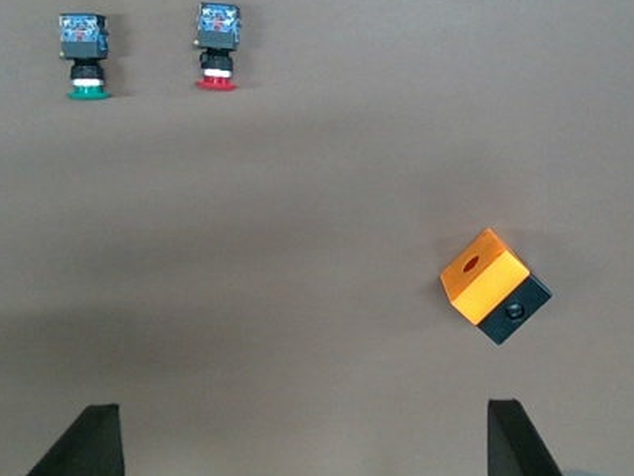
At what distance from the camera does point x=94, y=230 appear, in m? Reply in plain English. Point x=94, y=230 sits about 0.652 metres away.
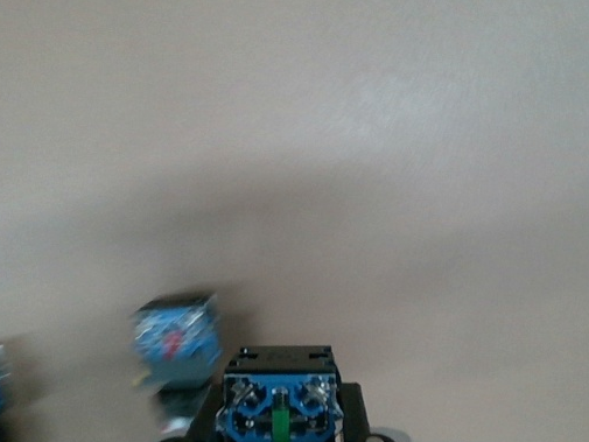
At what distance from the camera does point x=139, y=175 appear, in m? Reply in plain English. Point x=139, y=175 sits about 0.246 metres away.
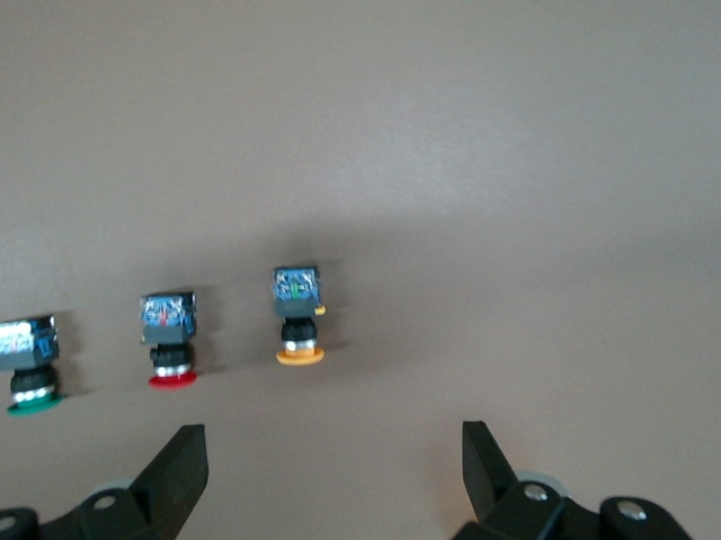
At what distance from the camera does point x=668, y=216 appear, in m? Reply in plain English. Point x=668, y=216 sits about 0.360 metres away.
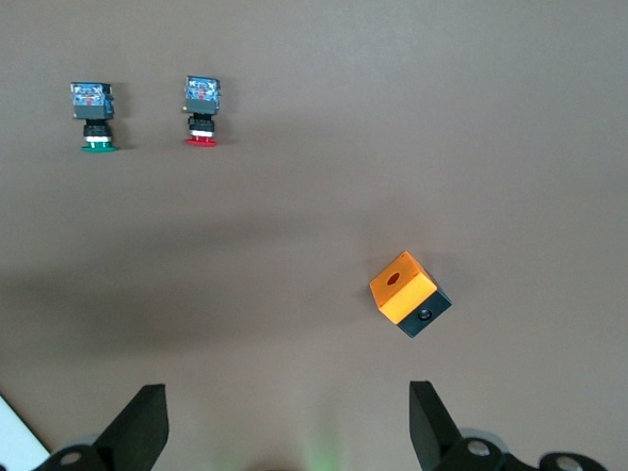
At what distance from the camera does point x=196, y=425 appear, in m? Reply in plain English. Point x=196, y=425 sits about 0.665 metres away.
